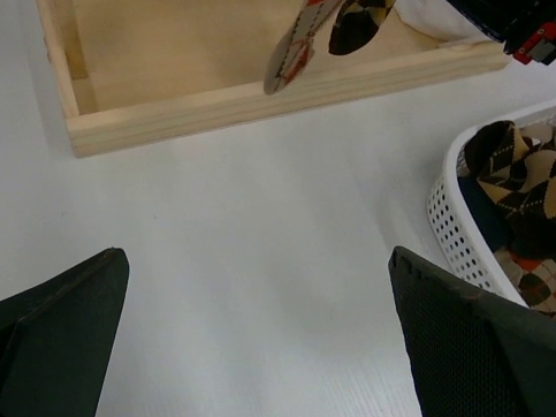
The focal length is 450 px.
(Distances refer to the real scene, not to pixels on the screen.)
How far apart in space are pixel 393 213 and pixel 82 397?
0.43 metres

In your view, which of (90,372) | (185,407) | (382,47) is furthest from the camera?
(382,47)

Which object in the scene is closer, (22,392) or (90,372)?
(22,392)

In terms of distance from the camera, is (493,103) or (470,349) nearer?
(470,349)

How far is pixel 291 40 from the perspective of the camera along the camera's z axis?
0.27 meters

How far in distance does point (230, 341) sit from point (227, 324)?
0.02m

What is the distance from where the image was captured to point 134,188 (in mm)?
443

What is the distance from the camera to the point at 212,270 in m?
0.43

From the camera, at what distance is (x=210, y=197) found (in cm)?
45.8

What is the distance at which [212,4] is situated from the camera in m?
0.56

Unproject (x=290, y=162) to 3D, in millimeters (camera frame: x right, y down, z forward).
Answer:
(13, -50, 496)

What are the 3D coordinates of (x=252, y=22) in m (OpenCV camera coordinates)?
(-0.032, -0.234, 0.559)

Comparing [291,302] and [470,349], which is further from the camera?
[291,302]

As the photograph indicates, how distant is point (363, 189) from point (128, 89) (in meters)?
0.28

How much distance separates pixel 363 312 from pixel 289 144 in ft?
0.64

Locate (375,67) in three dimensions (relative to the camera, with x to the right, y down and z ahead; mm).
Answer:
(110, -159, 512)

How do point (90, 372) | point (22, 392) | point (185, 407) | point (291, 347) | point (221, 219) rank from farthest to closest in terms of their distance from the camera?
1. point (221, 219)
2. point (291, 347)
3. point (185, 407)
4. point (90, 372)
5. point (22, 392)

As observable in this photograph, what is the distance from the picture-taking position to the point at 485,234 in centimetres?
46.2

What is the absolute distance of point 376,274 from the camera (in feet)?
1.53

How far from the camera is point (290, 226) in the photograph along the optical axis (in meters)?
0.47

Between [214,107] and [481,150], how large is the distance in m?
0.27

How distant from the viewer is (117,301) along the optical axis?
5.50 inches

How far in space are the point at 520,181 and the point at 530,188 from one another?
2.1cm
